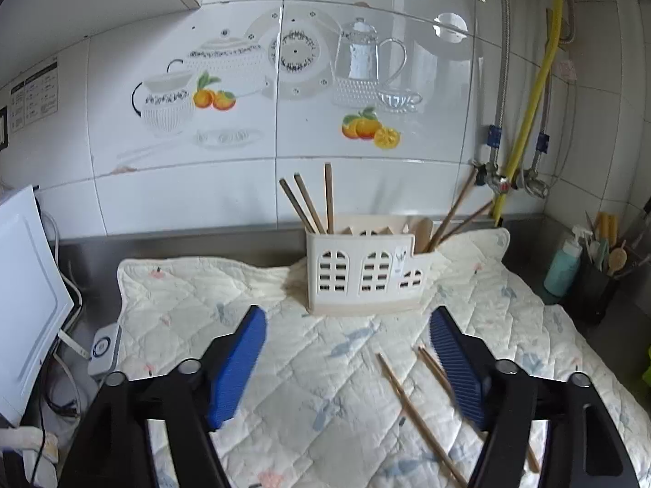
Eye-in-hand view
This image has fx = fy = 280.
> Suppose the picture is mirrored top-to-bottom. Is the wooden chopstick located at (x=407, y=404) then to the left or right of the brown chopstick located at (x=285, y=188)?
Right.
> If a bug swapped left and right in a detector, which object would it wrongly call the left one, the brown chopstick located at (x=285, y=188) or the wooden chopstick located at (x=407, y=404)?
The wooden chopstick.
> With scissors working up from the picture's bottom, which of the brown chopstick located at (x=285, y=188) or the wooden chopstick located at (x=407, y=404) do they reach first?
The wooden chopstick.
